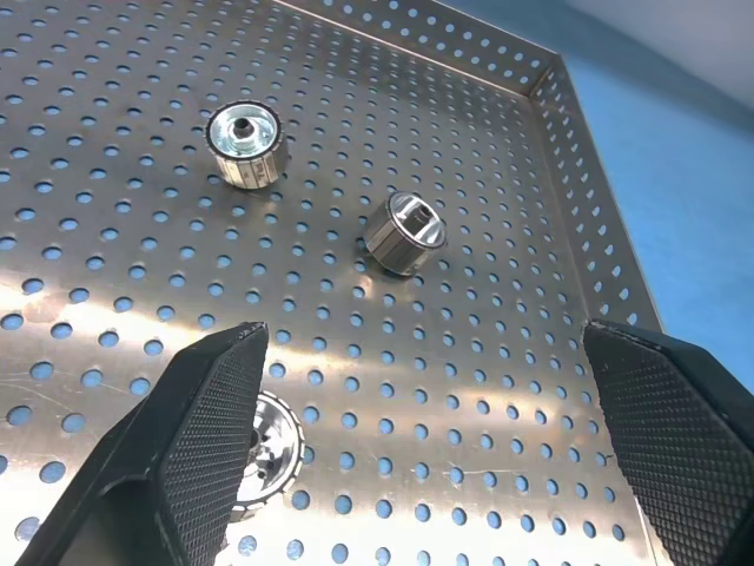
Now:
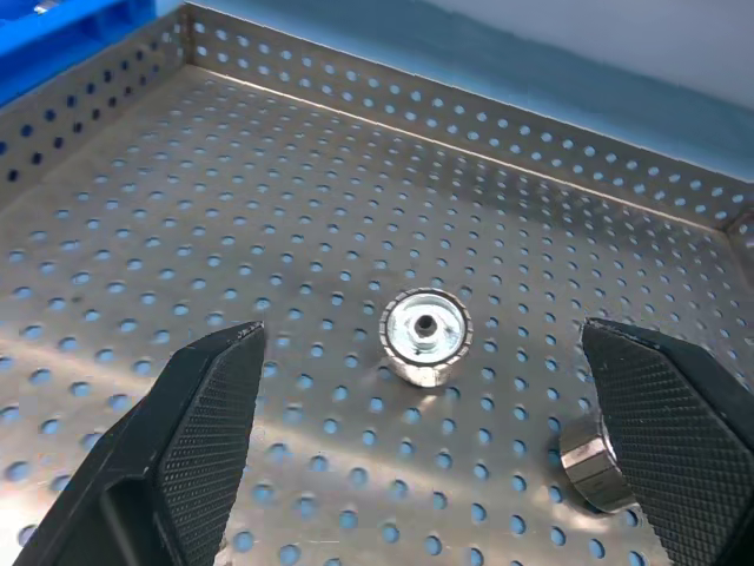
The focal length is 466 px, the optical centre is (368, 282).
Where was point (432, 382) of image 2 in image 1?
[255, 182]
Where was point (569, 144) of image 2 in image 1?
[395, 5]
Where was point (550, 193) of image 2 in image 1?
[381, 55]
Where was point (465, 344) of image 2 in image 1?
[278, 142]
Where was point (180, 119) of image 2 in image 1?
out of view
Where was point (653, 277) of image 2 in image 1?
[463, 125]
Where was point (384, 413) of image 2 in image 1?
[213, 208]
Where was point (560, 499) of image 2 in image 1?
[363, 270]
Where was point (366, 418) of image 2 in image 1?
[196, 210]
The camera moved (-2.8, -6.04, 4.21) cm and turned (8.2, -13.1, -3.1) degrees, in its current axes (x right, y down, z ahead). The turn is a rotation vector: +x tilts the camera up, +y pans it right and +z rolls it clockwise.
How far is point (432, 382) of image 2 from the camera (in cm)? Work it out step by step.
Match in image 1: (255, 182)
Lens distortion: small
With the camera's turn undone = (255, 182) rotated by (-8.2, 13.1, 3.1) degrees = (368, 249)
Shift in y = 249 - 382 = -133 px
Pixels from centre = 249 - 282 = -33 px
Depth = (focal length * move down - pixels from centre * move ahead) / shift = (466 * (-6.04) - (-33) * 4.21) / (-133) = (-2814.64 - (-138.93)) / (-133) = -2675.71 / (-133) = 20.1 cm
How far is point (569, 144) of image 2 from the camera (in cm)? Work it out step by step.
Match in image 1: (395, 5)
Lens distortion: small
With the camera's turn undone = (395, 5) rotated by (-8.2, 13.1, 3.1) degrees = (513, 84)
Shift in y = 84 - 144 = -60 px
Pixels from centre = 84 - 282 = -198 px
Depth = (focal length * move down - pixels from centre * move ahead) / shift = (466 * (-6.04) - (-198) * 4.21) / (-60) = (-2814.64 - (-833.58)) / (-60) = -1981.06 / (-60) = 33.0 cm
